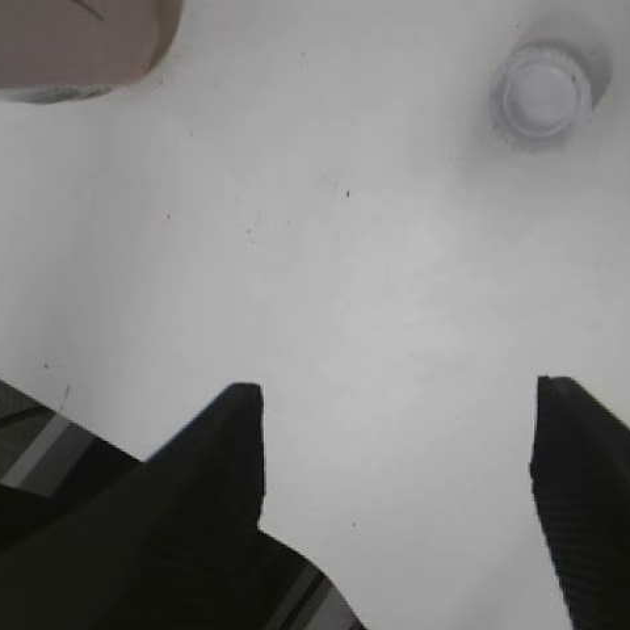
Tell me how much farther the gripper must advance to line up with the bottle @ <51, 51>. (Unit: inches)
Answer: 3.6 inches
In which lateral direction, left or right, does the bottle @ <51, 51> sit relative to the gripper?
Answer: left
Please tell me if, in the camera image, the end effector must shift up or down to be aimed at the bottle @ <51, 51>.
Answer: up
